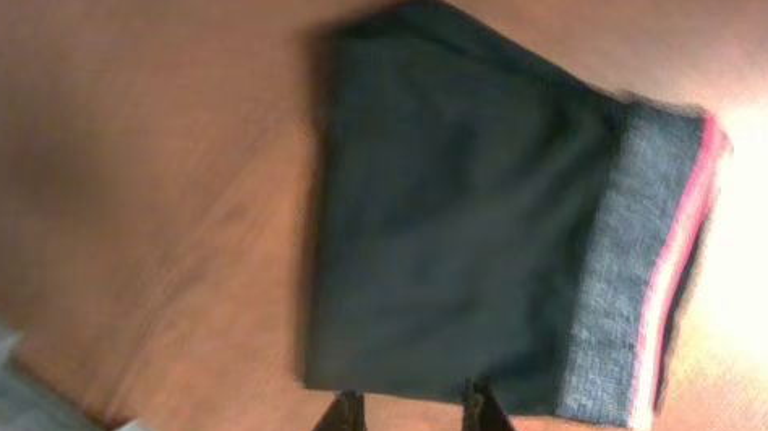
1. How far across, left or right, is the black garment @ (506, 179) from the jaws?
right: 6.6cm
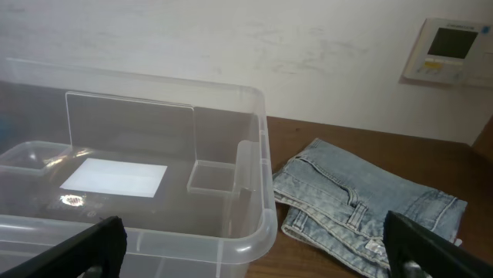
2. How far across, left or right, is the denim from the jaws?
right: 13.5cm
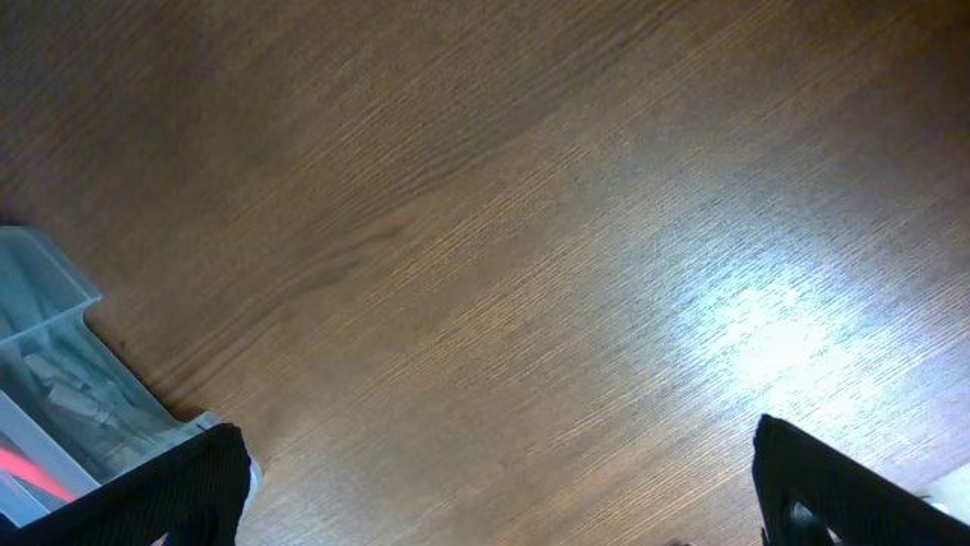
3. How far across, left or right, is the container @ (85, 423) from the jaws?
left: 26.6cm
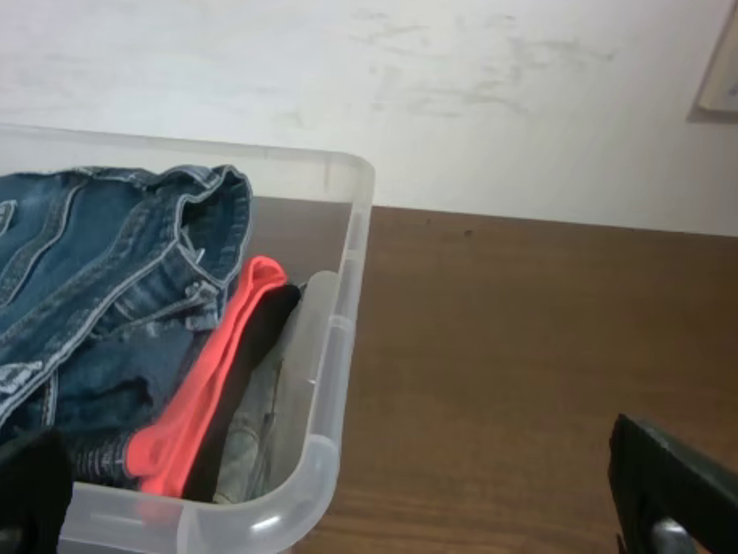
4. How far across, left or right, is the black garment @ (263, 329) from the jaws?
left: 3.1cm
